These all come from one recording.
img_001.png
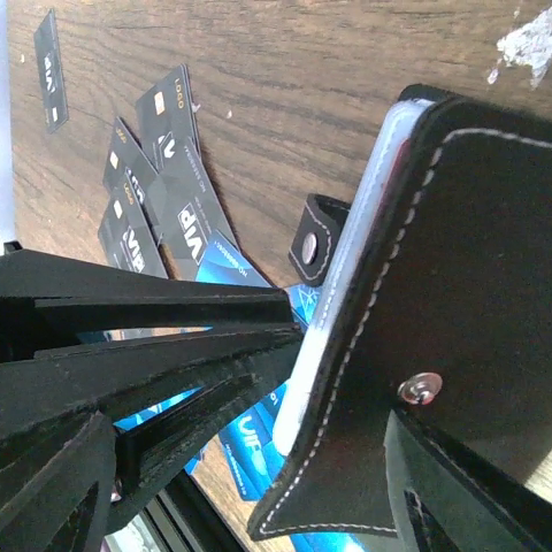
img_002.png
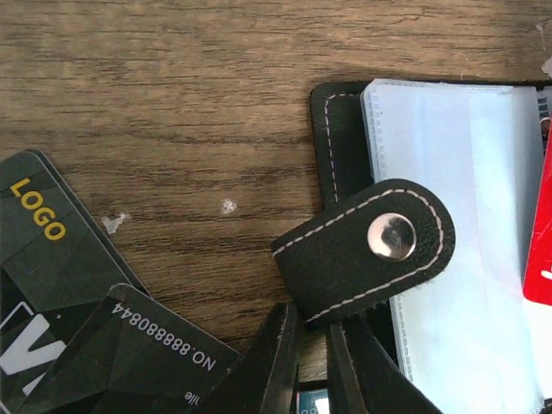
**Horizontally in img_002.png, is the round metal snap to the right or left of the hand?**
right

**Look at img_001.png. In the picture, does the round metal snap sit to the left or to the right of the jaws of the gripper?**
right

